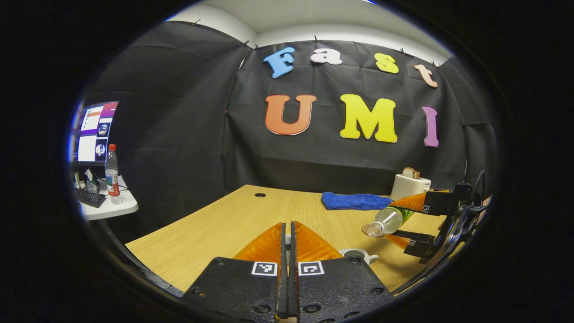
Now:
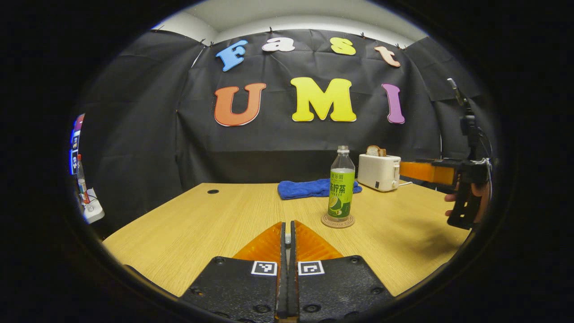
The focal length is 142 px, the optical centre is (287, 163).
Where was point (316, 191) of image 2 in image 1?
[356, 205]
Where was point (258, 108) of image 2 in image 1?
[309, 120]
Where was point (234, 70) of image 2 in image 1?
[284, 78]
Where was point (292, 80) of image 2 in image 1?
[342, 97]
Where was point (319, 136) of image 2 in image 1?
[362, 154]
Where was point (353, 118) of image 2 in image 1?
[394, 139]
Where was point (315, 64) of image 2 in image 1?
[362, 81]
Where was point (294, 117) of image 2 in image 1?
[342, 133]
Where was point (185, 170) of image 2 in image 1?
[230, 171]
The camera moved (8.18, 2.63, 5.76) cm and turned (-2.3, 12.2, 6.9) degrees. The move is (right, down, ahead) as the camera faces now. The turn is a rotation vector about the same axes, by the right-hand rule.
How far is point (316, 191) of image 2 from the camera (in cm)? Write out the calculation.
Match in image 1: (356, 205)
Lens distortion: too large to triangulate
Estimated depth ≈ 50.0 cm
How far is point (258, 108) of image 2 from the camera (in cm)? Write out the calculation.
Match in image 1: (309, 120)
Lens distortion: too large to triangulate
Estimated depth ≈ 68.1 cm
